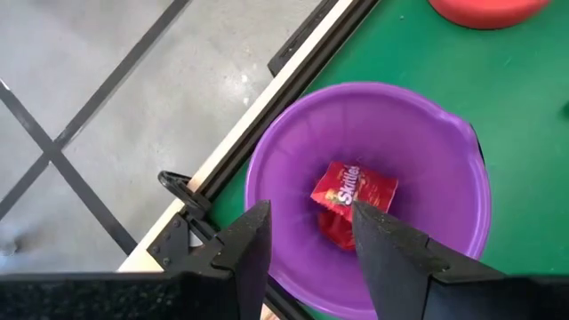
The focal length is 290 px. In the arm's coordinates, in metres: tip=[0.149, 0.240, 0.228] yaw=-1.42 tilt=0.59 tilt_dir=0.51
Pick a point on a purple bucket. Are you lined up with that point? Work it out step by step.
Purple bucket: pixel (368, 124)
Where the gripper would land: (341, 218)
Gap right in the picture ≈ 0.029 m
Gap up in the picture ≈ 0.080 m
Picture right, in the arm's axes = (cos(yaw), sin(yaw)) = (cos(-1.42), sin(-1.42)) = (0.150, -0.989)
Picture up, in the arm's axes = (-sin(yaw), cos(yaw)) = (0.989, 0.150)
Move = gap right × picture right + gap up × picture up = 0.029 × (0.150, -0.989) + 0.080 × (0.989, 0.150) = (0.083, -0.017) m
Goal = tip + move = (0.149, 0.240) + (0.083, -0.017) = (0.232, 0.223) m
Length of the move = √(0.083² + (-0.017)²) = 0.085 m
Lined up (within 0.02 m)? 0.085 ≥ 0.02, so no
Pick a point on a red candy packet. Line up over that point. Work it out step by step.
Red candy packet: pixel (348, 183)
Where the gripper would land: (341, 218)
Gap right in the picture ≈ 0.009 m
Gap up in the picture ≈ 0.034 m
Picture right, in the arm's axes = (cos(yaw), sin(yaw)) = (cos(-1.42), sin(-1.42)) = (0.150, -0.989)
Picture up, in the arm's axes = (-sin(yaw), cos(yaw)) = (0.989, 0.150)
Move = gap right × picture right + gap up × picture up = 0.009 × (0.150, -0.989) + 0.034 × (0.989, 0.150) = (0.035, -0.004) m
Goal = tip + move = (0.149, 0.240) + (0.035, -0.004) = (0.184, 0.236) m
Length of the move = √(0.035² + (-0.004)²) = 0.035 m
Lined up to begin with (within 0.02 m)? 0.035 ≥ 0.02, so no
